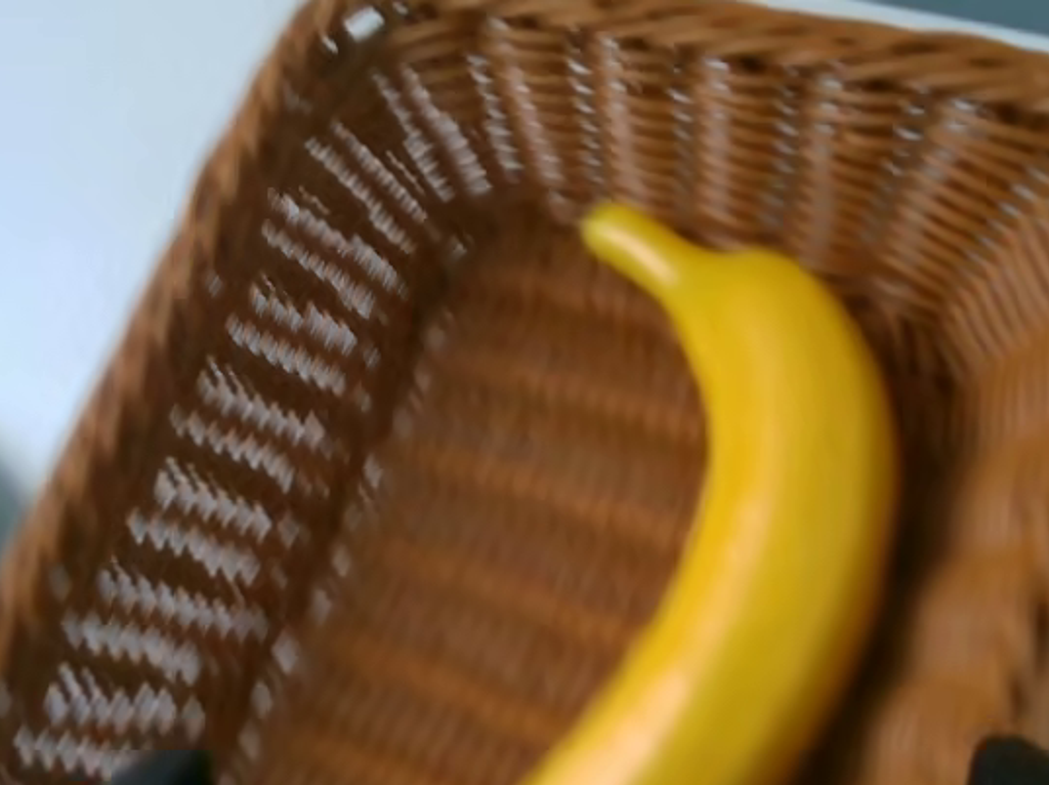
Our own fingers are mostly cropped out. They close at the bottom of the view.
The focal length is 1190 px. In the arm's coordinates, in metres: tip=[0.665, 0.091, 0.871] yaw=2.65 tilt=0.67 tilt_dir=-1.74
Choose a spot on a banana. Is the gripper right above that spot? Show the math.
Banana: at (686, 746)
Where the gripper would land: (690, 762)
Offset right in the image ≈ -0.001 m
Offset up in the image ≈ 0.003 m
Image right, in the arm's axes = (cos(yaw), sin(yaw)) = (cos(2.65), sin(2.65)) = (-0.882, 0.472)
Image up, in the arm's axes = (-sin(yaw), cos(yaw)) = (-0.472, -0.882)
Move = offset right × image right + offset up × image up = -0.001 × (-0.882, 0.472) + 0.003 × (-0.472, -0.882) = (-0.001, -0.003) m
Target = tip + move = (0.665, 0.091) + (-0.001, -0.003) = (0.664, 0.088) m
Distance to move = √((-0.001)² + (-0.003)²) = 0.003 m
Lined up (within 0.02 m)? 0.003 < 0.02, so yes
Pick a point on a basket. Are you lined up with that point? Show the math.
Basket: at (350, 536)
Where the gripper would land: (690, 762)
Offset right in the image ≈ -0.091 m
Offset up in the image ≈ 0.057 m
Image right, in the arm's axes = (cos(yaw), sin(yaw)) = (cos(2.65), sin(2.65)) = (-0.882, 0.472)
Image up, in the arm's axes = (-sin(yaw), cos(yaw)) = (-0.472, -0.882)
Move = offset right × image right + offset up × image up = -0.091 × (-0.882, 0.472) + 0.057 × (-0.472, -0.882) = (0.053, -0.093) m
Target = tip + move = (0.665, 0.091) + (0.053, -0.093) = (0.718, -0.002) m
Distance to move = √(0.053² + (-0.093)²) = 0.107 m
Lined up (within 0.02 m)? 0.107 ≥ 0.02, so no
